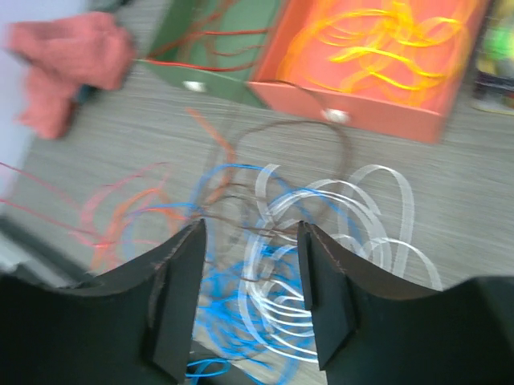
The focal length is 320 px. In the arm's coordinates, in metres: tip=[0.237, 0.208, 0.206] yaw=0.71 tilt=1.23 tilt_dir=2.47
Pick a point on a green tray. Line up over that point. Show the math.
Green tray: pixel (249, 14)
Where the gripper would land: (344, 262)
Offset right in the picture ≈ -0.099 m
Offset up in the picture ≈ 0.341 m
Picture right, in the arm's axes = (cos(yaw), sin(yaw)) = (cos(0.71), sin(0.71)) = (0.758, 0.652)
Picture up, in the arm's axes = (-sin(yaw), cos(yaw)) = (-0.652, 0.758)
Move = offset right * picture right + offset up * picture up = -0.099 * (0.758, 0.652) + 0.341 * (-0.652, 0.758) = (-0.297, 0.194) m
Target = tip + move = (0.237, 0.208) + (-0.297, 0.194) = (-0.060, 0.402) m
Distance to move = sqrt((-0.297)^2 + 0.194^2) = 0.355 m
Already lined up (within 0.02 m)? 0.355 >= 0.02, so no
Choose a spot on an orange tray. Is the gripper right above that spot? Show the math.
Orange tray: pixel (370, 112)
Where the gripper would land: (344, 262)
Offset right in the picture ≈ 0.045 m
Offset up in the picture ≈ 0.126 m
Picture right, in the arm's axes = (cos(yaw), sin(yaw)) = (cos(0.71), sin(0.71)) = (0.758, 0.652)
Picture up, in the arm's axes = (-sin(yaw), cos(yaw)) = (-0.652, 0.758)
Move = offset right * picture right + offset up * picture up = 0.045 * (0.758, 0.652) + 0.126 * (-0.652, 0.758) = (-0.048, 0.125) m
Target = tip + move = (0.237, 0.208) + (-0.048, 0.125) = (0.189, 0.333) m
Distance to move = sqrt((-0.048)^2 + 0.125^2) = 0.134 m
Lined up (within 0.02 m)? 0.134 >= 0.02, so no
